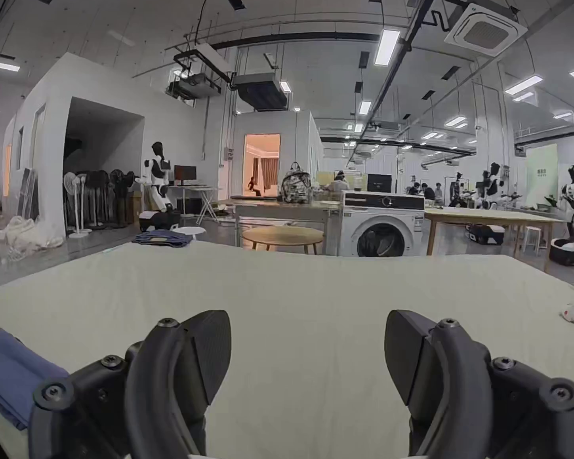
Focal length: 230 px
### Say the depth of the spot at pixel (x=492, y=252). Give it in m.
2.87m

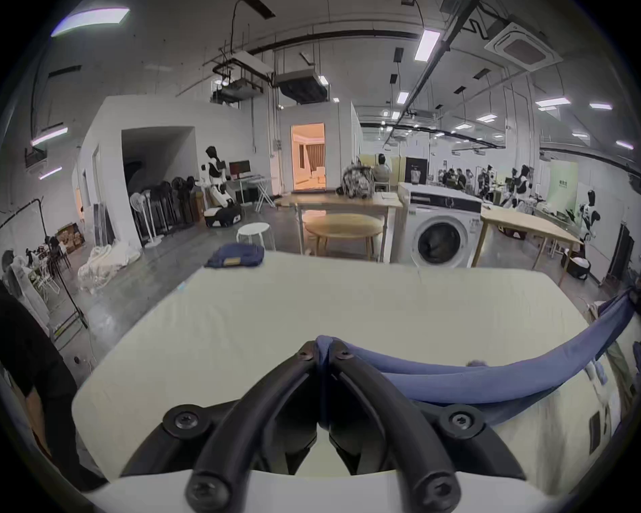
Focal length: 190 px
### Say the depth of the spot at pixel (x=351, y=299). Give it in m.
0.64m

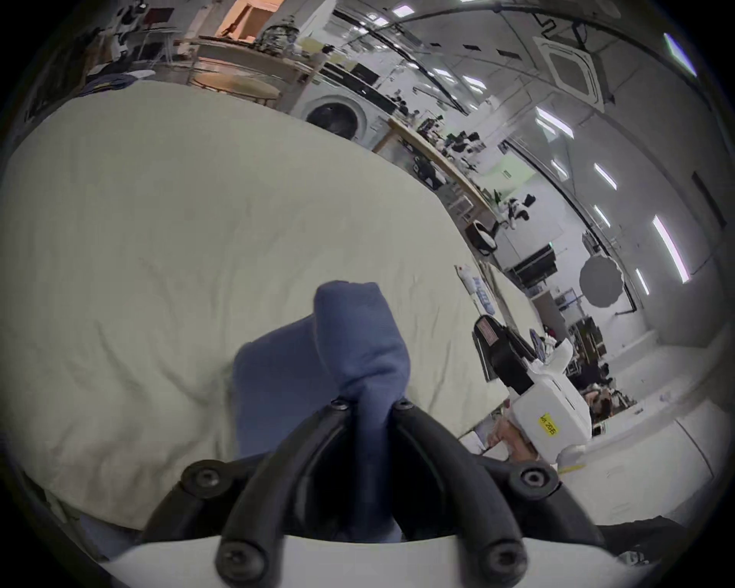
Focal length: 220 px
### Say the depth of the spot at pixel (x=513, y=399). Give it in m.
0.20m

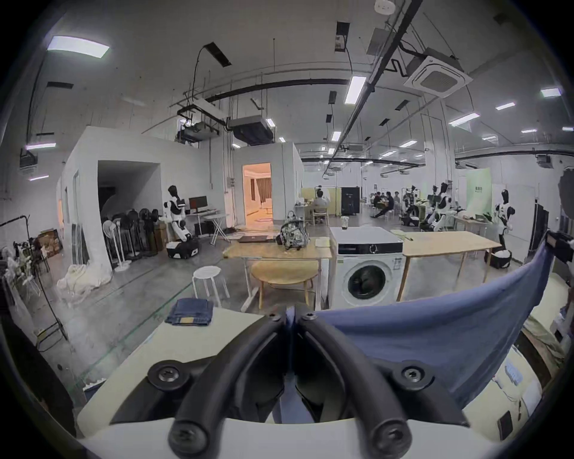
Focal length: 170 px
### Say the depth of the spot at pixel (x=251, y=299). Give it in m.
1.83m

